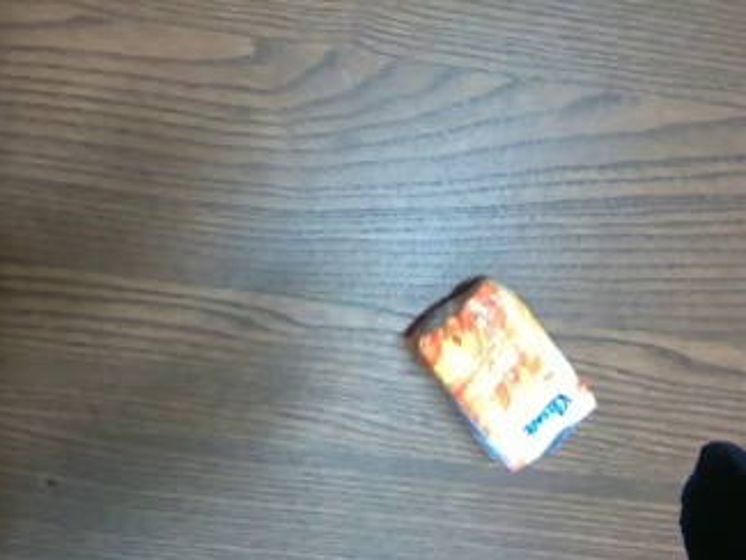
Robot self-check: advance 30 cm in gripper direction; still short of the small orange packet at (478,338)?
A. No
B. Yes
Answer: A
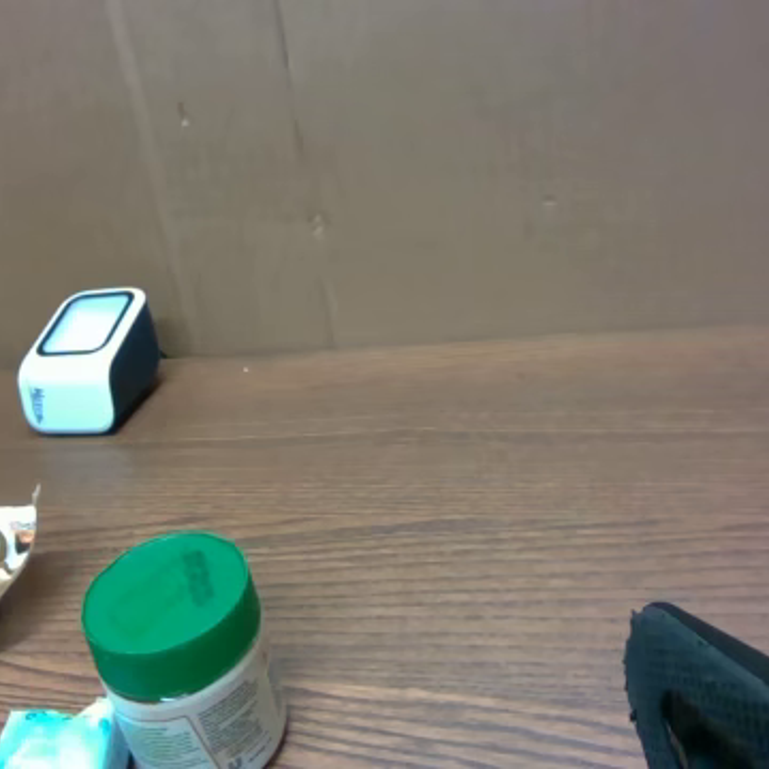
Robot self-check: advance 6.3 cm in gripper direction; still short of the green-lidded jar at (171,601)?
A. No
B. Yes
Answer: B
